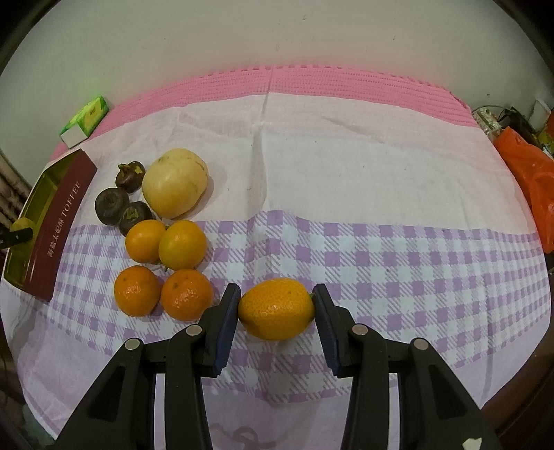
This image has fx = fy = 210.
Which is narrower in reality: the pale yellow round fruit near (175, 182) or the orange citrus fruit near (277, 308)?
orange citrus fruit
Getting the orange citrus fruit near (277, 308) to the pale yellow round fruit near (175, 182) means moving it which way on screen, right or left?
left
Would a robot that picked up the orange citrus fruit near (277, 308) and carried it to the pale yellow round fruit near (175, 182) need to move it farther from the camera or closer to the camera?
farther
